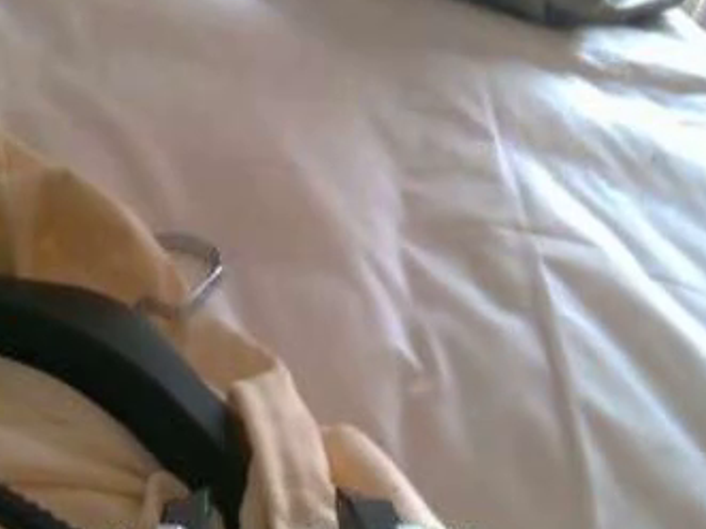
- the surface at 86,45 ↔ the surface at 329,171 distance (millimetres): 226
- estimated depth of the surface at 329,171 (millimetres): 498
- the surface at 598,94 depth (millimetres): 782
